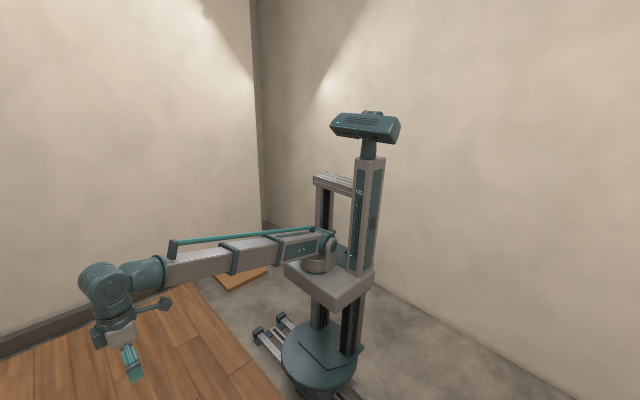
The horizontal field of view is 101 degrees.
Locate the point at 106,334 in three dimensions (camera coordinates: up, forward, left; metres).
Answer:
(-0.271, 0.538, 0.431)

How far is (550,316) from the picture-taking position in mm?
1540

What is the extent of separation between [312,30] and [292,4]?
352 mm

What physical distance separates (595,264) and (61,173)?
3059 mm

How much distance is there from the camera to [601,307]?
1.372m

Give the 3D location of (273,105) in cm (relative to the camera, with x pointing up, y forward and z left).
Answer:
(102.9, 290.4, 50.7)

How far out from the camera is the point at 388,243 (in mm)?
2242

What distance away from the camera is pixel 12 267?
1624 millimetres

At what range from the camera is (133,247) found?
6.778 ft

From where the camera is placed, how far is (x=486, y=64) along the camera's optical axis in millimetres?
1473

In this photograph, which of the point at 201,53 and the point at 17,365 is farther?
the point at 201,53

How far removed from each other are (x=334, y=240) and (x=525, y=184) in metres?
1.147

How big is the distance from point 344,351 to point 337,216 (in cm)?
132.5

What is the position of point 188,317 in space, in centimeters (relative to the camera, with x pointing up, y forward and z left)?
(-48.7, 110.4, 54.5)

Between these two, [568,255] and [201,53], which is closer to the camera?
[568,255]

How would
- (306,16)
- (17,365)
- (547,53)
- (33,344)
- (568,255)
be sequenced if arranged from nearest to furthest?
1. (17,365)
2. (547,53)
3. (568,255)
4. (33,344)
5. (306,16)

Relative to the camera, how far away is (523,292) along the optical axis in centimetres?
161.0

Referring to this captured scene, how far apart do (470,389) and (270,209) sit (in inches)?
103.48

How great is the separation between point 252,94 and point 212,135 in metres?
0.526

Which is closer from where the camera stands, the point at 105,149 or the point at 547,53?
the point at 547,53

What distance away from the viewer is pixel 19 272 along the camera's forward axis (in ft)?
5.422

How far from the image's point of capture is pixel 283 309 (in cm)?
211.8

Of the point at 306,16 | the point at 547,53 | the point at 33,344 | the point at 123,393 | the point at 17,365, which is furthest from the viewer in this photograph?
the point at 306,16
